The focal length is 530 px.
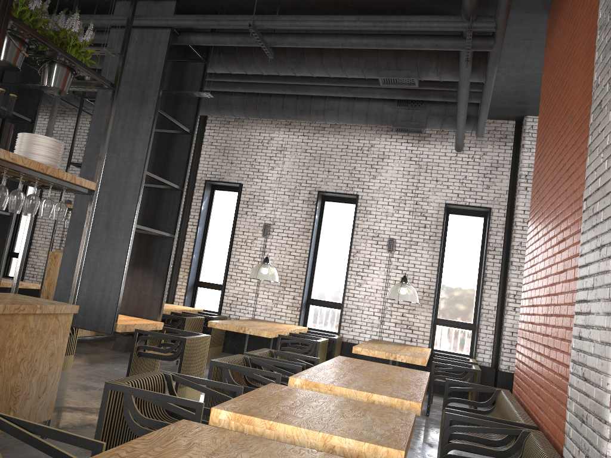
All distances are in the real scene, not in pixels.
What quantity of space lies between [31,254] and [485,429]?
10992 mm

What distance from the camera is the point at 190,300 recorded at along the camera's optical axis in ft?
35.4

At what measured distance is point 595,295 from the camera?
274 centimetres

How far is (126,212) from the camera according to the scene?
5.97m

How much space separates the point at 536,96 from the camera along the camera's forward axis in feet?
27.7

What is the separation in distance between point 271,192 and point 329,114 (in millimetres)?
2379

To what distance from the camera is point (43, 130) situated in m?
12.3

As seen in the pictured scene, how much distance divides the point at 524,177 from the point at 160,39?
6349 millimetres

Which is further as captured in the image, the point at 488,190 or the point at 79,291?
the point at 488,190

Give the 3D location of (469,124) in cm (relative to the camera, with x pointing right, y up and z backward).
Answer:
(256, 146, -826)

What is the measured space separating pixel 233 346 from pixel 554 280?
7274mm

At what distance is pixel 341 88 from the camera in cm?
818

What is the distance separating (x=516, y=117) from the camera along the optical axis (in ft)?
31.0

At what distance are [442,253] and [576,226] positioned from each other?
6.31m

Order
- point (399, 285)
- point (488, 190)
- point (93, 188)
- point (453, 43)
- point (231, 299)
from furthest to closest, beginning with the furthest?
point (231, 299) > point (488, 190) > point (399, 285) > point (453, 43) > point (93, 188)

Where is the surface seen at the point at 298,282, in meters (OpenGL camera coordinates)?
(-0.14, -1.24, -10.13)

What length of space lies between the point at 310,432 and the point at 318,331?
7586 mm

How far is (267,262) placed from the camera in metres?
8.78

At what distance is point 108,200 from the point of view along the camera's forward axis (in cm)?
606

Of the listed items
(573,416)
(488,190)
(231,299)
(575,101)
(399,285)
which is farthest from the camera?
(231,299)

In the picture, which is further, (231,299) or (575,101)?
(231,299)

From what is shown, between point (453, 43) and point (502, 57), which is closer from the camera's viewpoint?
point (453, 43)

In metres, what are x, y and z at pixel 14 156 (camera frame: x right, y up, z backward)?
(-1.93, 0.41, -3.52)
